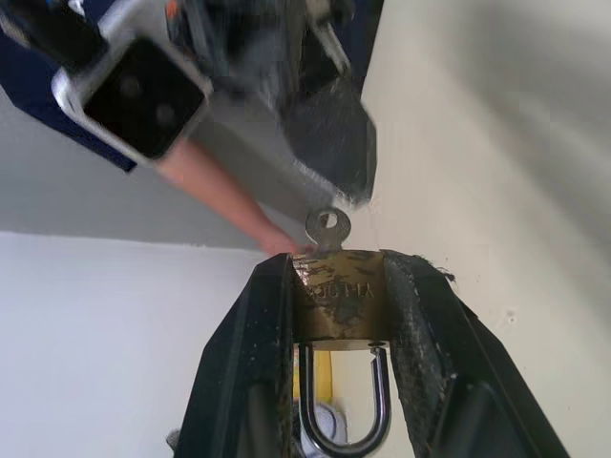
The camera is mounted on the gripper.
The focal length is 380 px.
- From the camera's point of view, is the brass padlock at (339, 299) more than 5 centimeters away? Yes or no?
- Yes
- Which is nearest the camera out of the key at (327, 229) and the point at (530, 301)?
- The key at (327, 229)
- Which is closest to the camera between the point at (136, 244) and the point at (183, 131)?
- The point at (183, 131)
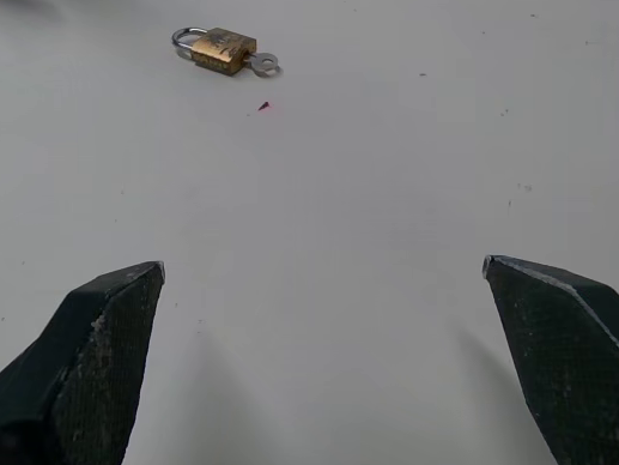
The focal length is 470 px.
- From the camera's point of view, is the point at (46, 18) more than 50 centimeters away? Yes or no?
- No
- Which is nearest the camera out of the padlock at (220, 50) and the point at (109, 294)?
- The point at (109, 294)
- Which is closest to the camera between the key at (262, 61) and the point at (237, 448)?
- The point at (237, 448)
